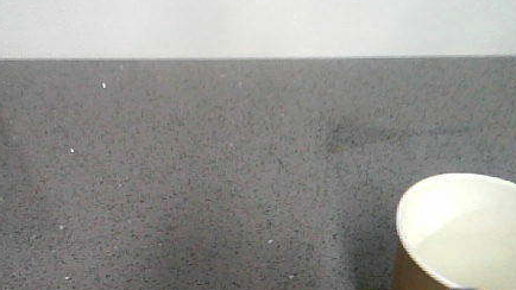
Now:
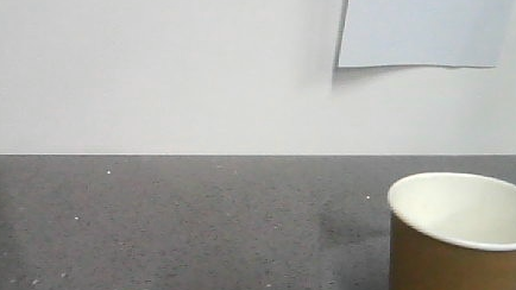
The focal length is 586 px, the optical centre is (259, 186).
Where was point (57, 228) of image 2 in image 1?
[53, 165]
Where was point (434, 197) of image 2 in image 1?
[447, 199]
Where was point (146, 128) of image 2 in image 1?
[142, 30]
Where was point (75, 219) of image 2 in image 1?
[71, 152]
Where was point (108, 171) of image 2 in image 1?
[104, 84]
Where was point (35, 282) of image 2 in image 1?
[33, 237]
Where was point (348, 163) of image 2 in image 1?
[363, 69]
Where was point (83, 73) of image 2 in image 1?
out of view
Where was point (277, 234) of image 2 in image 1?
[282, 172]
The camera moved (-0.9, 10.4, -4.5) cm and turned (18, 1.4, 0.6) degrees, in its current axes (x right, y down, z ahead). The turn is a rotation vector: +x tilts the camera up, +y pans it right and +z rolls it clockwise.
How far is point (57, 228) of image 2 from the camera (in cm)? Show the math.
Match in image 1: (53, 165)
Lens distortion: small
Corrected for the turn = (53, 165) rotated by (-18, -1.4, -0.6) degrees = (29, 357)
Parallax in y = 357 - 228 = 129 px
Pixels from centre = 357 - 186 = 171 px
Depth = (focal length × move down - pixels from centre × move ahead) / parallax = (586 × 10.4 - 171 × (-4.5)) / 129 = (6094.4 - (-769.5)) / 129 = 6863.9 / 129 = 53.2 cm
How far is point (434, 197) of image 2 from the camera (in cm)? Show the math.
Match in image 1: (447, 199)
Lens distortion: small
Corrected for the turn = (447, 199) rotated by (-18, -1.4, -0.6) degrees = (443, 388)
Parallax in y = 388 - 197 = 191 px
Pixels from centre = 388 - 186 = 202 px
Depth = (focal length × move down - pixels from centre × move ahead) / parallax = (586 × 10.4 - 202 × (-4.5)) / 191 = (6094.4 - (-909)) / 191 = 7003.4 / 191 = 36.7 cm
